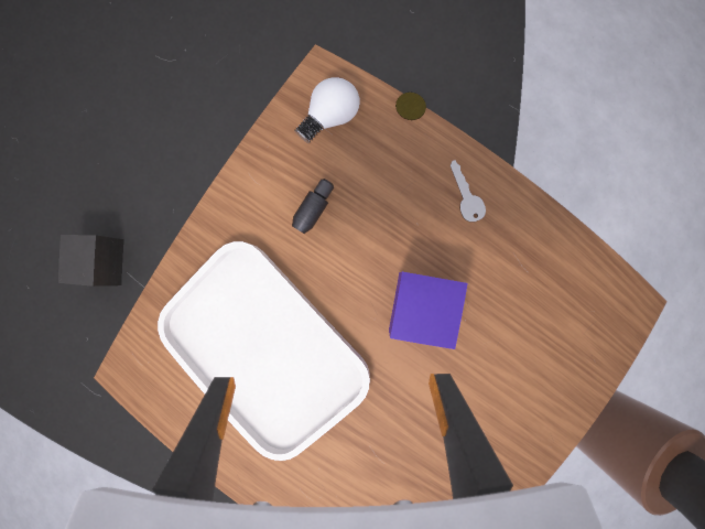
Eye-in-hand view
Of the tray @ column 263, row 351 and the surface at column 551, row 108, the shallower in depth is the tray @ column 263, row 351.
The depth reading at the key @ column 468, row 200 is 0.32 m.
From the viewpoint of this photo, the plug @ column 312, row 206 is 0.31 m away.
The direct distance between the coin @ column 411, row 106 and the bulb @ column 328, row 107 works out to 0.07 m.
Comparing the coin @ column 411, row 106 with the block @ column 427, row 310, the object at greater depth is the coin.
